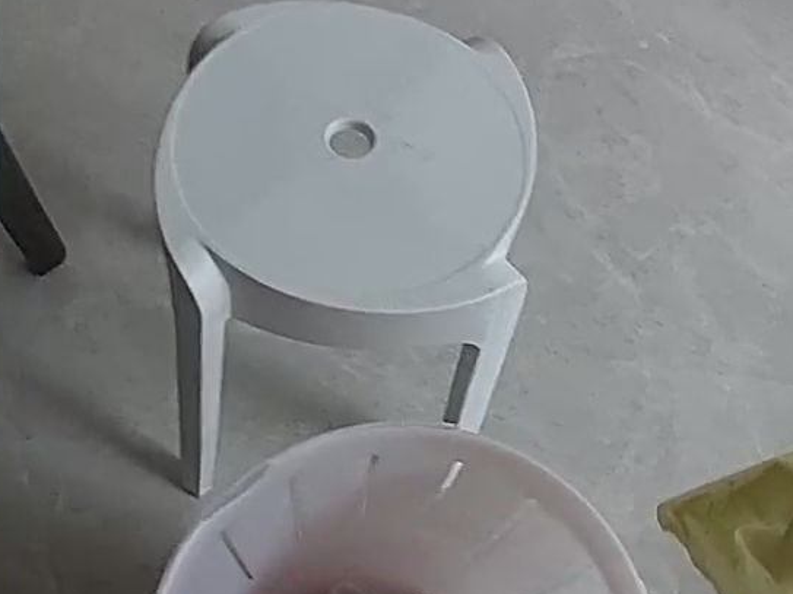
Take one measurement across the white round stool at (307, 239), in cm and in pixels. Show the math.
Real size ≈ 25.0 cm
Edge pixels: (166, 255), (524, 216)
Size in the image = √((524 − 166)² + (255 − 216)²) = 360 px
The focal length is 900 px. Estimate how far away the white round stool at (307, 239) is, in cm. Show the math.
Depth = focal length × real size / size in the image = 900 × 25.0 / 360 = 62.5 cm
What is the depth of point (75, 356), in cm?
99.7
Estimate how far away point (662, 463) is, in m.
1.033
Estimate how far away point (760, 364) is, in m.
1.097
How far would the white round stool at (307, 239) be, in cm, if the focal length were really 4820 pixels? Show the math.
Depth = focal length × real size / size in the image = 4820 × 25.0 / 360 = 334.7 cm
